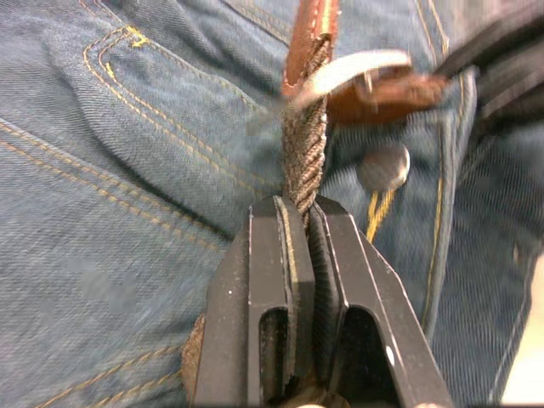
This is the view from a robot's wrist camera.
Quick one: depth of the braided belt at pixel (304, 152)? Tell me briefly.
Looks like 0.081 m.
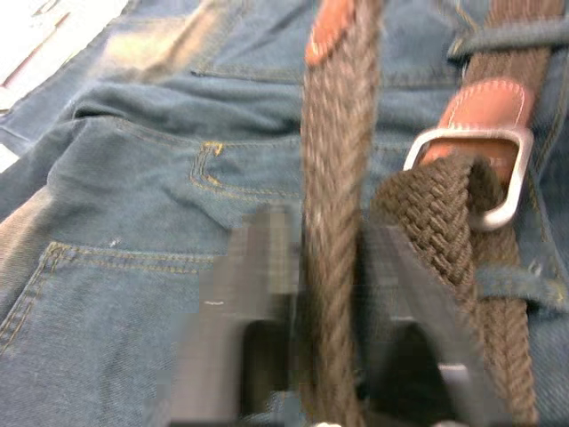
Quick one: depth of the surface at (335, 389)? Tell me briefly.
Looks like 0.061 m.
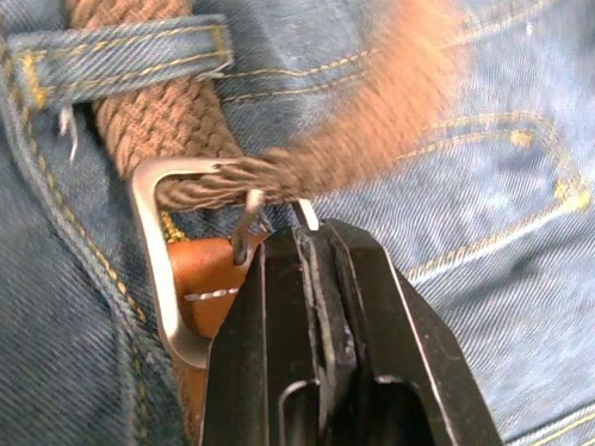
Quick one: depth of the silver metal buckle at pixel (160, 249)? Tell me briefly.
Looks like 0.092 m.
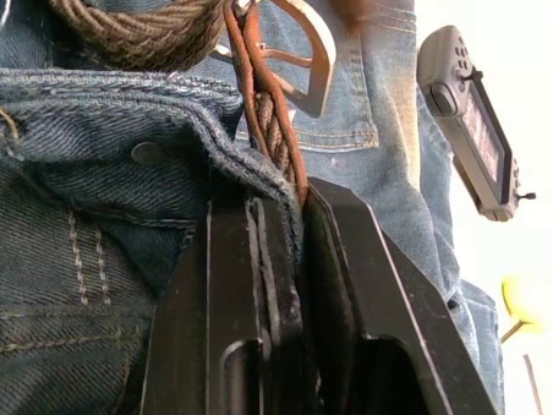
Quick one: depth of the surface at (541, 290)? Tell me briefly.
Looks like 0.549 m.
